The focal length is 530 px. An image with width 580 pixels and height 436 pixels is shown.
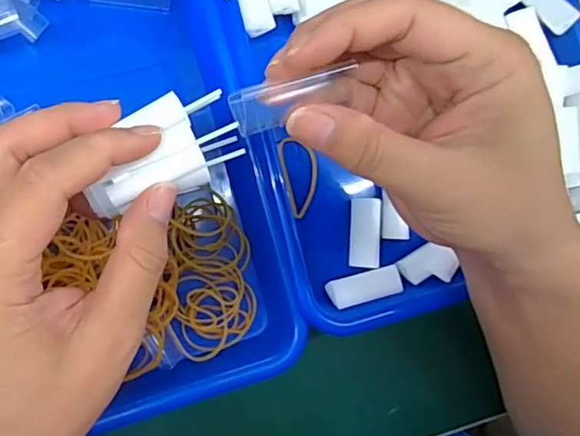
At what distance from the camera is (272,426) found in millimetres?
391

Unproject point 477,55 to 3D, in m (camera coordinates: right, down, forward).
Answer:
(0.071, -0.064, 0.218)

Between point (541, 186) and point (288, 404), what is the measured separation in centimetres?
23.5

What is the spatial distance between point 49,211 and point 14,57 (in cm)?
18.2

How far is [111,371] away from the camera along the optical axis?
209mm

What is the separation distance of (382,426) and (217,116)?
240 millimetres

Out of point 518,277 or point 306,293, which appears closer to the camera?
point 518,277

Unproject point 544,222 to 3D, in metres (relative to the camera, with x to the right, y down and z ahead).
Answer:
(0.108, 0.001, 0.254)

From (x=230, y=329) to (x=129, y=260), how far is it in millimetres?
146

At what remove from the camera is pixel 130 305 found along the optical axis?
8.27 inches

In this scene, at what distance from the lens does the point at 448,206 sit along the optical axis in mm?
231

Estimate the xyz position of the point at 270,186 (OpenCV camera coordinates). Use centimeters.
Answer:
(-1.4, -2.0, 33.0)

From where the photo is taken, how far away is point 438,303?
354 millimetres

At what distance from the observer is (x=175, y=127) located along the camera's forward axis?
0.223 meters

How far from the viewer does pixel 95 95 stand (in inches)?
13.03

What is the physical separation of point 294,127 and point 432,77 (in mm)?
64

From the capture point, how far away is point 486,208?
0.778ft

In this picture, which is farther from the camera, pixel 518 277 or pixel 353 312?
pixel 353 312

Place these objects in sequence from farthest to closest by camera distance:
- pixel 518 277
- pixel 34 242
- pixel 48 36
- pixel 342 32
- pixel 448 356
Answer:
pixel 448 356 > pixel 48 36 > pixel 518 277 > pixel 342 32 > pixel 34 242

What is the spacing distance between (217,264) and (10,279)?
0.170 metres

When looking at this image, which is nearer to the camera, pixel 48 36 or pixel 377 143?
pixel 377 143

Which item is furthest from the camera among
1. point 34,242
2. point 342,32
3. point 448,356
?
point 448,356

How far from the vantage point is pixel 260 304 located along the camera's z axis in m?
0.354
